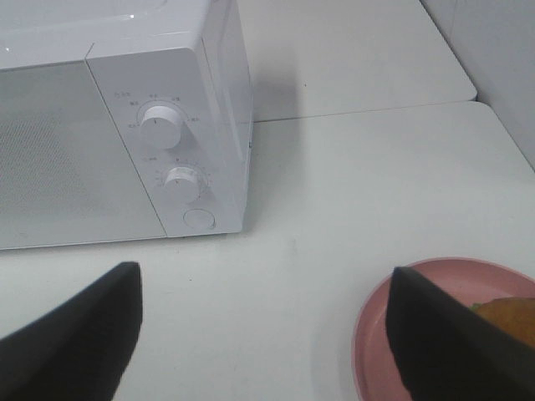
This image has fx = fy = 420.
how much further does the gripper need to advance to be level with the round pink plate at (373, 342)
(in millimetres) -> about 206 mm
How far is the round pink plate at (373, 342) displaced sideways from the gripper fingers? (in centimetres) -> 10.1 cm right
